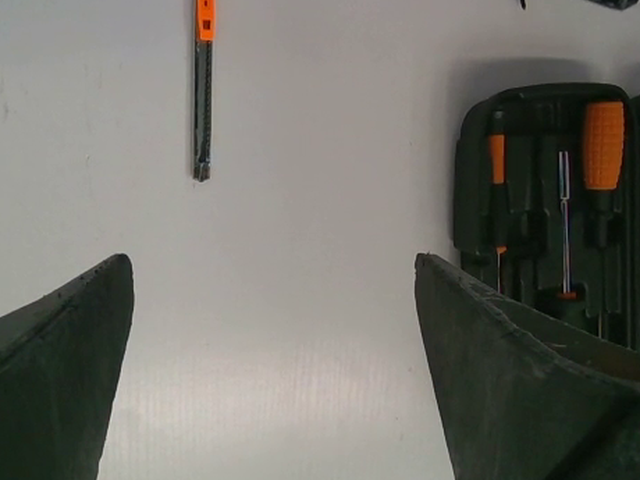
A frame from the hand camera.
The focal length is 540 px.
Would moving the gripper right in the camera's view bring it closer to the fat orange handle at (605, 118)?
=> Yes.
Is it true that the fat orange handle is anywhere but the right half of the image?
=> No.
